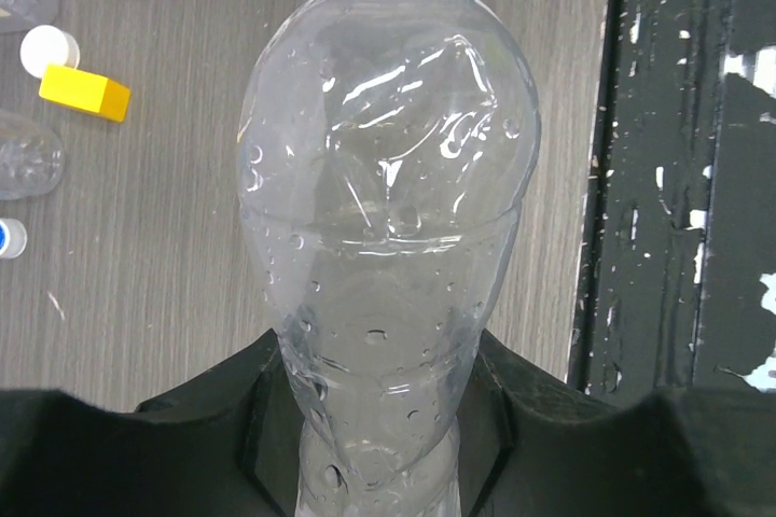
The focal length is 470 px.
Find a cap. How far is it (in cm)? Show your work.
Location: (47, 45)
Edge pixels: (20, 58), (75, 41)
Apparent size = √((75 - 20)² + (58 - 41)²) = 58 px
Real size ≈ 4.2 cm
Depth = focal length · real size / apparent size = 470 · 4.2 / 58 = 34.0 cm
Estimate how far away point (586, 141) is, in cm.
29.4
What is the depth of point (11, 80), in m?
0.358
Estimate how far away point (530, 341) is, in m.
0.299
